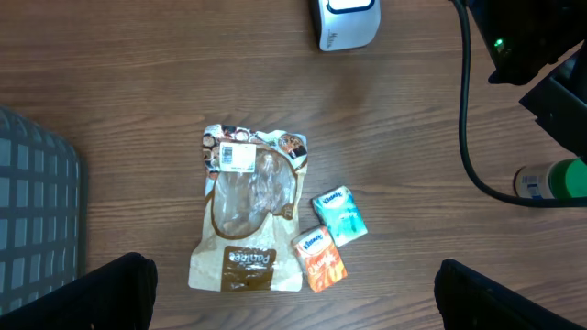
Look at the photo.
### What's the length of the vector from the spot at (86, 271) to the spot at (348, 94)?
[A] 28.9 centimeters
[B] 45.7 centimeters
B

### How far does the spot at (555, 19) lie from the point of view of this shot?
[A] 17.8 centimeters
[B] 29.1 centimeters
A

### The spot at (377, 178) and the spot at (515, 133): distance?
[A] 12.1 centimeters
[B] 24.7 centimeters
B

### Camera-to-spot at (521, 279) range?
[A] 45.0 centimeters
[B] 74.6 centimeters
A

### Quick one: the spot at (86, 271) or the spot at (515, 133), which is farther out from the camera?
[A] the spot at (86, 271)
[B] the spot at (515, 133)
B

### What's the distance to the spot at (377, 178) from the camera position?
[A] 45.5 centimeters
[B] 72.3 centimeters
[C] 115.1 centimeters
A

